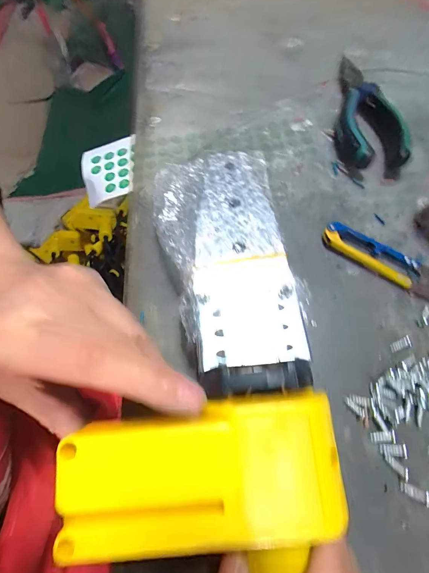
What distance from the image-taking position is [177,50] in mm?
335

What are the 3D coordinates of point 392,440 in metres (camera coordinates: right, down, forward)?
(0.101, 0.087, 0.165)

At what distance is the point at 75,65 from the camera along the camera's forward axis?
1590 mm

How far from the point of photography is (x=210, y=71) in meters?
0.306

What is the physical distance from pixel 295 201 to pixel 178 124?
0.139 meters

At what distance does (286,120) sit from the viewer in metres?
0.274

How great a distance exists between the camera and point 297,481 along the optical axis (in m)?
0.109

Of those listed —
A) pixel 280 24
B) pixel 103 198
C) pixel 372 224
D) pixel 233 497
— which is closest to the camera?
pixel 233 497

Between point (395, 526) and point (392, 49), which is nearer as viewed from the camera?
point (395, 526)

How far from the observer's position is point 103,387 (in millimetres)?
109

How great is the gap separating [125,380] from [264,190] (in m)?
0.157

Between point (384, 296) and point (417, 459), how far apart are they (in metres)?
0.098

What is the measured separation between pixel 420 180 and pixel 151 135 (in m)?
0.239

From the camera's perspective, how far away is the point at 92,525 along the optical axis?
0.358 ft

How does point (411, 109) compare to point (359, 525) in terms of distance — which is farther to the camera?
point (411, 109)

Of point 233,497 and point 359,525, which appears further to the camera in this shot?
point 359,525

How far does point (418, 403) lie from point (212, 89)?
322 millimetres

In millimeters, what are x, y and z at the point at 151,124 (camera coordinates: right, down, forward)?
(-60, -156, 279)

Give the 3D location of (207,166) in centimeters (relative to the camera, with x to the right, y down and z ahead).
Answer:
(-0.5, -8.9, 21.5)

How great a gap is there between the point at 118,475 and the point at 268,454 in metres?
0.059

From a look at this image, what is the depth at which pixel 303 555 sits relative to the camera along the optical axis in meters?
0.111

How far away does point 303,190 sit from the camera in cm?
24.1

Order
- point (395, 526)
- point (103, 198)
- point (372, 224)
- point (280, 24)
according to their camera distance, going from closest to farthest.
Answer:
point (395, 526) < point (372, 224) < point (103, 198) < point (280, 24)
